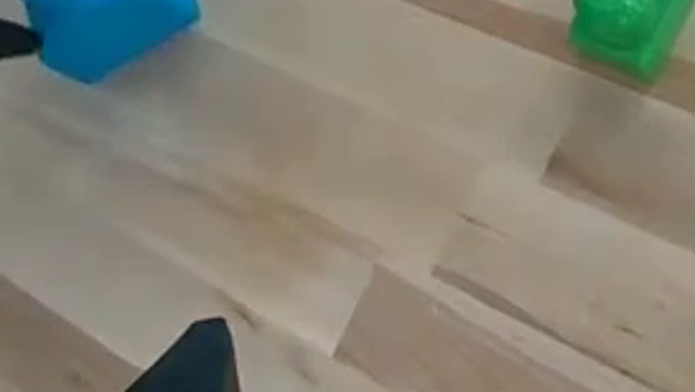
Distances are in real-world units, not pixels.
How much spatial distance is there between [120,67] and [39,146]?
5.3 centimetres

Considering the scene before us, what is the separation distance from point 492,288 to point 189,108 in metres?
0.160

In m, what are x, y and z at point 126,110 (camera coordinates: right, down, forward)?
(-0.093, -0.037, 0.394)

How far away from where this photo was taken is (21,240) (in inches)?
16.06

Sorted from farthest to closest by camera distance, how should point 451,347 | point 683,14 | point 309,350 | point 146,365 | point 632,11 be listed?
point 146,365, point 309,350, point 451,347, point 683,14, point 632,11

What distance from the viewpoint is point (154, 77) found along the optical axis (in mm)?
390

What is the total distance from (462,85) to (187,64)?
0.428 ft

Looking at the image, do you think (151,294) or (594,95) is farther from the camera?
(151,294)

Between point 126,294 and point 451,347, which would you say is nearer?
point 451,347

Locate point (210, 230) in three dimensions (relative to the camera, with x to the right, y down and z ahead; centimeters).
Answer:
(-5.3, 1.4, 35.7)

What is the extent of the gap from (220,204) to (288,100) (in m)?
0.051

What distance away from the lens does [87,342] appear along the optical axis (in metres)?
0.376

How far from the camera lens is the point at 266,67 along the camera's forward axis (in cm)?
36.1

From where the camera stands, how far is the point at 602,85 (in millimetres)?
283

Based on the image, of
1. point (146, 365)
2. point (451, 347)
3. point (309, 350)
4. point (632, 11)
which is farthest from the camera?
point (146, 365)

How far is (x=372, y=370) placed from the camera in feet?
1.004

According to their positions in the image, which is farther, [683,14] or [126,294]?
[126,294]

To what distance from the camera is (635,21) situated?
0.249 metres

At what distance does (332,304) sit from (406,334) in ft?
0.109

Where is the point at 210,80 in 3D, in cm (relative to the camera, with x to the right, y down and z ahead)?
(-5.5, -4.9, 37.4)

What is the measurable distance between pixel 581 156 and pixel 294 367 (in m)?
0.134

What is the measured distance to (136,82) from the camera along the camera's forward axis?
0.395 m

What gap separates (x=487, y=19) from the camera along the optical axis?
0.312 meters
